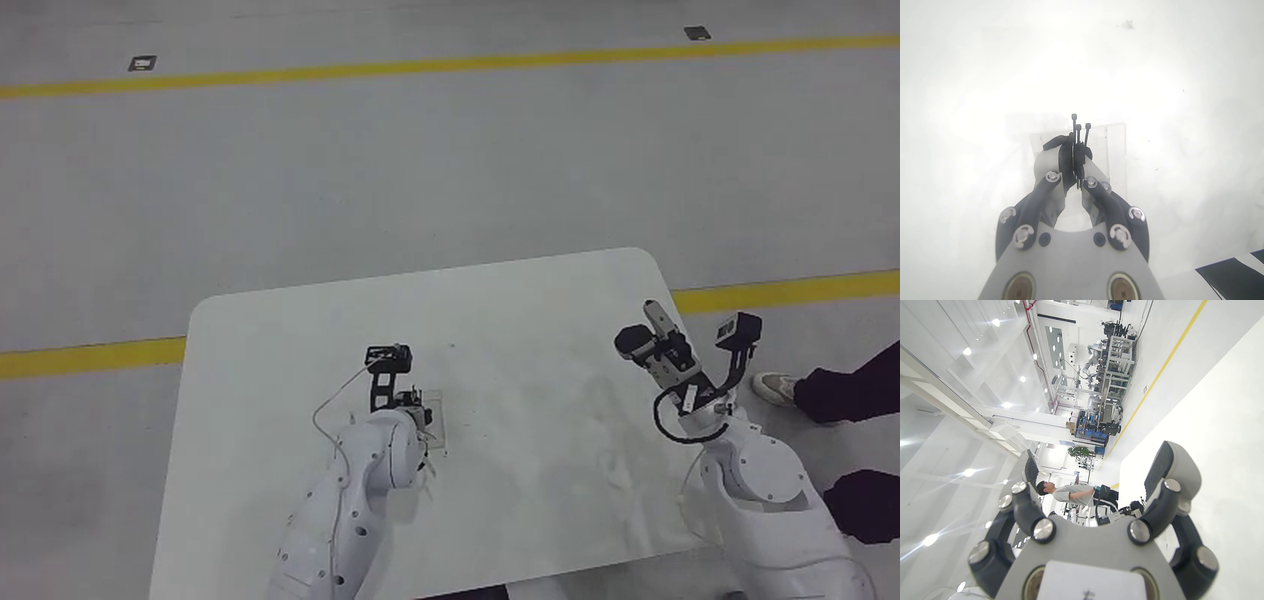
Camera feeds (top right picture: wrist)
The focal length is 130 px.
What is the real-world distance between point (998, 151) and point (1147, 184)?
8.45 inches

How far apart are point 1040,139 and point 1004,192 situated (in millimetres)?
85

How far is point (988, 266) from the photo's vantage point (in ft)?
0.598

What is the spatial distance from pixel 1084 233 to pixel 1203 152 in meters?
0.238

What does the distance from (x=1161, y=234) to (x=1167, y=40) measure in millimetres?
289

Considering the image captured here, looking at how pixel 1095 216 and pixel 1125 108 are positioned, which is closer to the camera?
pixel 1095 216

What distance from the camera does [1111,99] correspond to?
0.161 metres

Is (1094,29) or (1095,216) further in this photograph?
(1094,29)

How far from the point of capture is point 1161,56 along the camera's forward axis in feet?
0.518

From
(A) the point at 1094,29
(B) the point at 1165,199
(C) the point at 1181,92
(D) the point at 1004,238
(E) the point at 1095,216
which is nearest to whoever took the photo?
(D) the point at 1004,238

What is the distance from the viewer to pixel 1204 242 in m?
0.236

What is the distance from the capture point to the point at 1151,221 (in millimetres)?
208

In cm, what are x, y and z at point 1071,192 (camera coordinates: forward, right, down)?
(17.8, -0.5, 6.2)

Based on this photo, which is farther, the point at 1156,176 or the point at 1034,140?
the point at 1156,176

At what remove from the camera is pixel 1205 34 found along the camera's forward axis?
0.159 metres

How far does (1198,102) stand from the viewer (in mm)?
177

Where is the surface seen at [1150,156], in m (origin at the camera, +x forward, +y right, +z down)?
(0.185, 0.110, 0.012)

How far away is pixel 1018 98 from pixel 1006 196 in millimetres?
126

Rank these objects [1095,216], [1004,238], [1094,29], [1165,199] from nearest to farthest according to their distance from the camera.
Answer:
1. [1004,238]
2. [1095,216]
3. [1094,29]
4. [1165,199]

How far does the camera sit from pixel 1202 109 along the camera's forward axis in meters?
0.180

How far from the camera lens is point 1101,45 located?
148mm

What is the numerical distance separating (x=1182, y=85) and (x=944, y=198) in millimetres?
338

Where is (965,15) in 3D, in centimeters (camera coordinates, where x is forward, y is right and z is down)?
(12.8, -11.0, -13.4)
